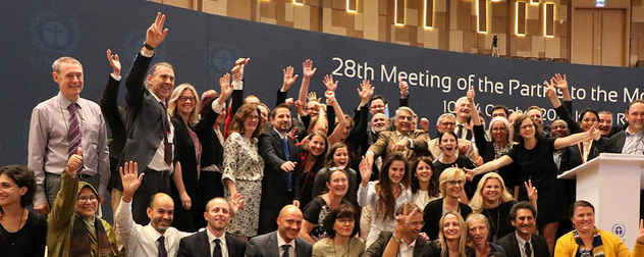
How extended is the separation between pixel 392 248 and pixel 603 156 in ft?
4.37

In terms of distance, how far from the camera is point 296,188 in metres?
6.25

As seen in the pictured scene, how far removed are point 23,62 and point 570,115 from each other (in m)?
4.06

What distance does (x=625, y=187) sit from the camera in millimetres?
5668

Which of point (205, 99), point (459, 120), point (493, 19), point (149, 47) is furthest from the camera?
point (493, 19)

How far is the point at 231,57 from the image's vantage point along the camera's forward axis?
829 centimetres

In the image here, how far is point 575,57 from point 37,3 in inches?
293

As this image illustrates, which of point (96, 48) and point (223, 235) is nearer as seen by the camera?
point (223, 235)

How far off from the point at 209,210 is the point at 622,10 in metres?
8.57

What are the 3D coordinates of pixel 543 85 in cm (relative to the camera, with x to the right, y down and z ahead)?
(232, -45, 1018)

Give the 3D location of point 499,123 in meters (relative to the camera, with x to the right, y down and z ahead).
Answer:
(1.26, -0.03, 6.88)

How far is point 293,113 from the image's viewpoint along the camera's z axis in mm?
8477

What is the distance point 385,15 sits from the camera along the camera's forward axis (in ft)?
38.2

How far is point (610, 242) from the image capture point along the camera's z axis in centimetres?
564

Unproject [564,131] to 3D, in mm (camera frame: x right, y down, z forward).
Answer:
(1860, 20, 7465)

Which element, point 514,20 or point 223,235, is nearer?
point 223,235

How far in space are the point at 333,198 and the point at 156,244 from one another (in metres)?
1.27

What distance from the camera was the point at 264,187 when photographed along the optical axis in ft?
19.9

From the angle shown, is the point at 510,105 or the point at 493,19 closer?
the point at 510,105

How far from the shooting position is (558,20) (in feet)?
40.4

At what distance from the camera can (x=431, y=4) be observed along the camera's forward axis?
39.2ft

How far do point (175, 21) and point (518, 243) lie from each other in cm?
347

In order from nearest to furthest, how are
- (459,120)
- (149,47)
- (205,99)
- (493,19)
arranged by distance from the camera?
1. (149,47)
2. (205,99)
3. (459,120)
4. (493,19)
